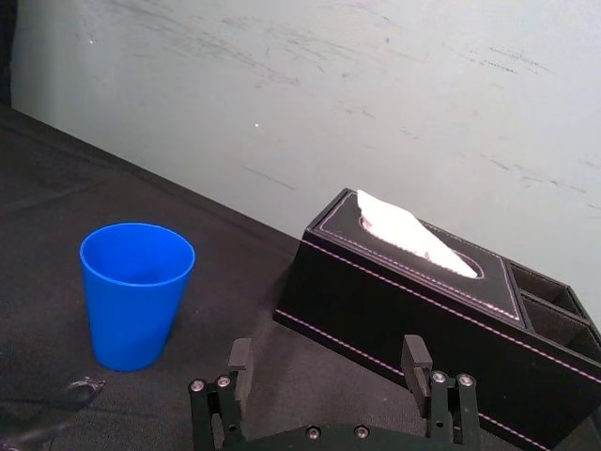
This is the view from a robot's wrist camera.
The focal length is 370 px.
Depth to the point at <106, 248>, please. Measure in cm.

23.3

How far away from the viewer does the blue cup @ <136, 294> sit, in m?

0.198

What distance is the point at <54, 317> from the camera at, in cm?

25.8

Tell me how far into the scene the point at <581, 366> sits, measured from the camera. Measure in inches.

9.7

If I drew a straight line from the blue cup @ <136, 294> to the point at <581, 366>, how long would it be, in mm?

286

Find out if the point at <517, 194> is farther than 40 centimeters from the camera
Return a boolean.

True

